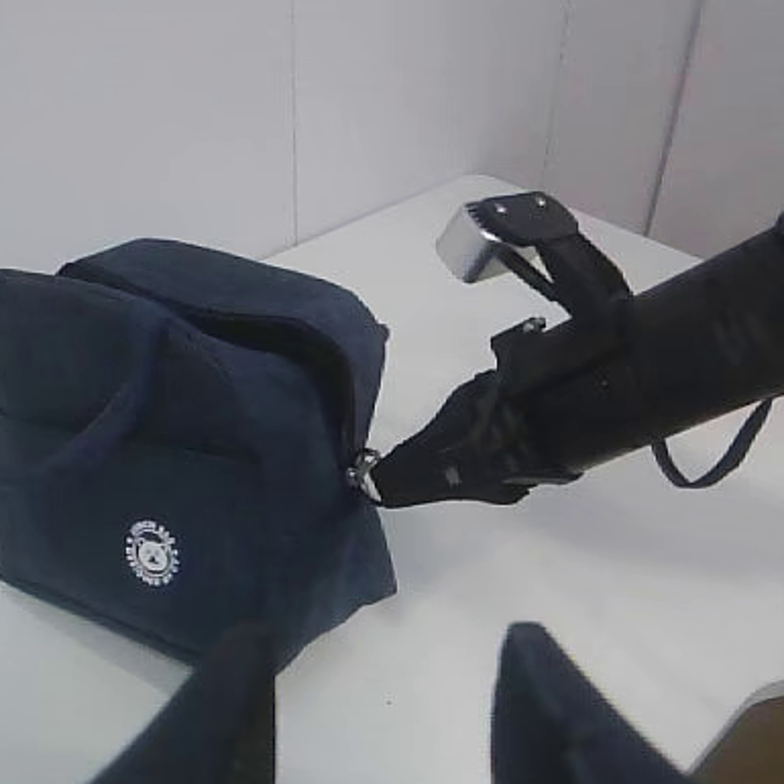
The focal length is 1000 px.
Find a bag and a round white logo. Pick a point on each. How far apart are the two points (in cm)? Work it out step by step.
Bag: at (168, 398), depth: about 43.8 cm
Round white logo: at (149, 544), depth: about 47.4 cm
Offset in the image plane: about 7.0 cm
Depth offset = 47.4 - 43.8 = 3.6 cm
Total distance = sqrt(offset in the image plane^2 + depth offset^2) = sqrt(7.0^2 + 3.6^2) = 7.9 cm
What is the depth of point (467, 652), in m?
0.579
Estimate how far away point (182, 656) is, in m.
0.513
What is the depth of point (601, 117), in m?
1.248
